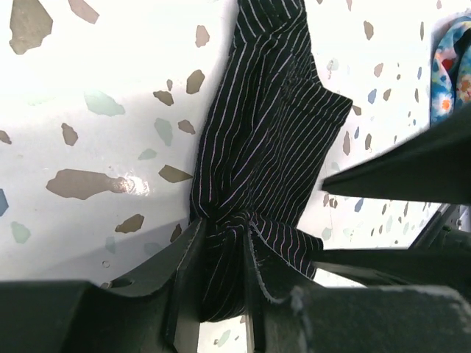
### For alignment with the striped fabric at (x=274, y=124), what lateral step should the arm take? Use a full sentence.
Measured left/right from the fingertips, the striped fabric sits 0.027 meters right.

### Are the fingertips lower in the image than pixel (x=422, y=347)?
No.

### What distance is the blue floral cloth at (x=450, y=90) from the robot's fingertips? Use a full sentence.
The blue floral cloth sits 0.371 meters from the gripper's fingertips.

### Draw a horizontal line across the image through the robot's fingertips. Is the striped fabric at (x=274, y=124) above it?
Yes.

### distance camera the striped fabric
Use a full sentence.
The striped fabric appears at a camera distance of 0.158 meters.

